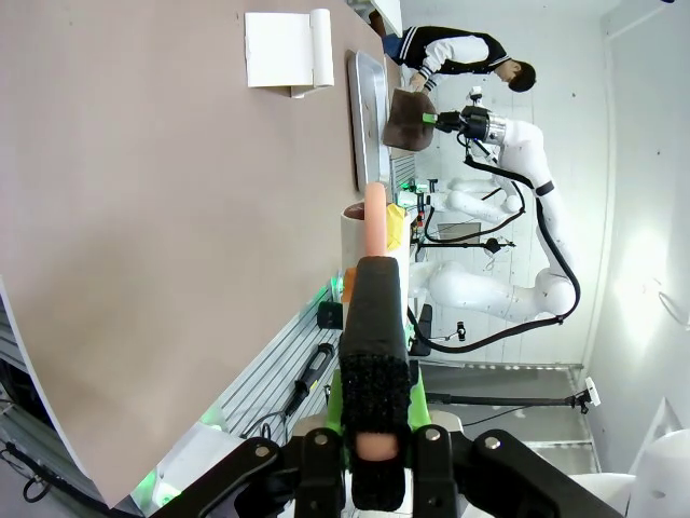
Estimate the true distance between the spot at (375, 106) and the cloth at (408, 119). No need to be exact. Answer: 0.10m or so.
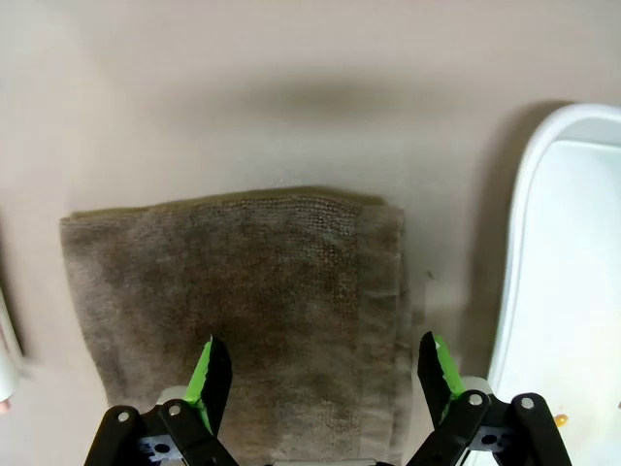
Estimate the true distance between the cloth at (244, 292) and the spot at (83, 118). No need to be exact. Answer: 0.11m or so.
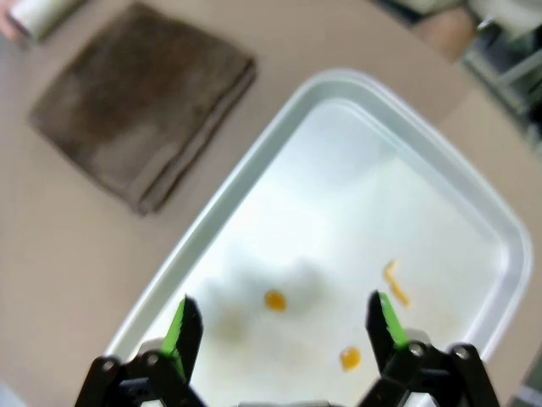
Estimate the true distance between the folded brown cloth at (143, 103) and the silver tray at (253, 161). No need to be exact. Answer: 0.11m or so.
